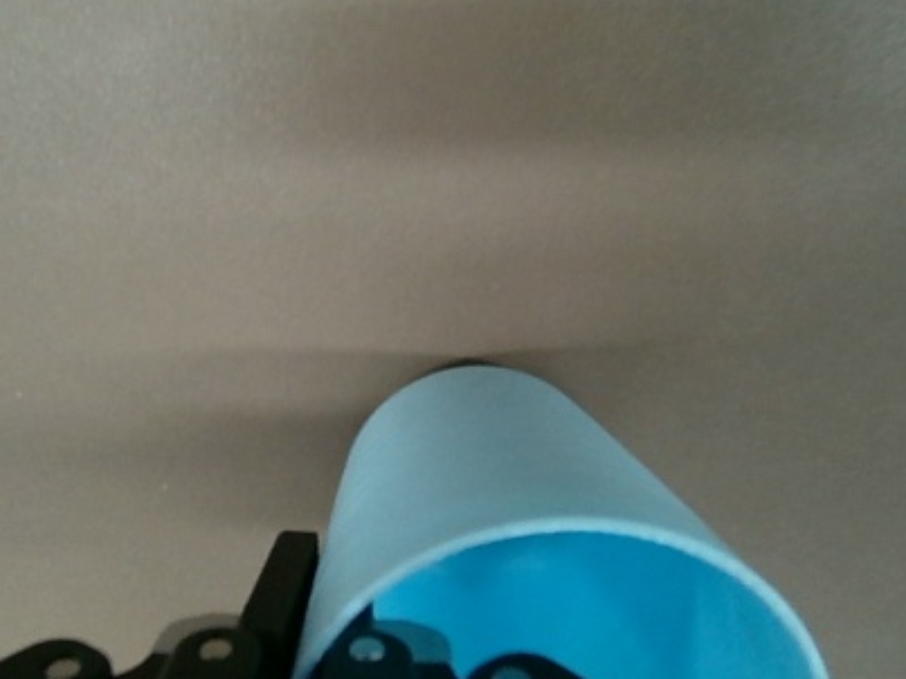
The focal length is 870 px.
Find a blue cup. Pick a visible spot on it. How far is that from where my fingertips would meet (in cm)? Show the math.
Where the fingertips would meet: at (318, 609), depth ≈ 16.4 cm
Blue cup: at (493, 522), depth ≈ 11.4 cm
Forward = object depth − fingertip depth = 11.4 − 16.4 = -5.0 cm
Right of the fingertips ≈ 2.6 cm
Down from the fingertips ≈ -3.0 cm
Straight-line distance = √(forward² + right² + down²) = √((-5.0)² + 2.6² + (-3.0)²) = 6.4 cm
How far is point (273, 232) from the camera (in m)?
0.186
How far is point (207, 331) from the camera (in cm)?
19.2
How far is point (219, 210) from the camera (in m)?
0.186
